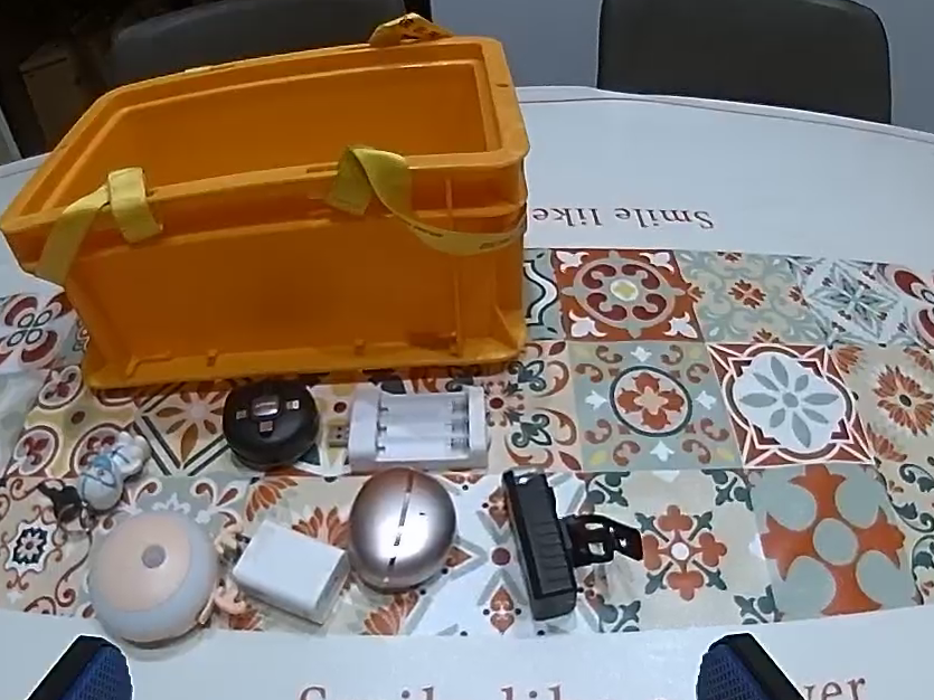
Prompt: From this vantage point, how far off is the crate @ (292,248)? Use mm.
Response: 348

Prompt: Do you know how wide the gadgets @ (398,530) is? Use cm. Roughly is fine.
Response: 5

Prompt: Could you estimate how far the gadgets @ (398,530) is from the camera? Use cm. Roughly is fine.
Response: 32

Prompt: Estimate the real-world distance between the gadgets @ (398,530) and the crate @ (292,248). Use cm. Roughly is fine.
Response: 16

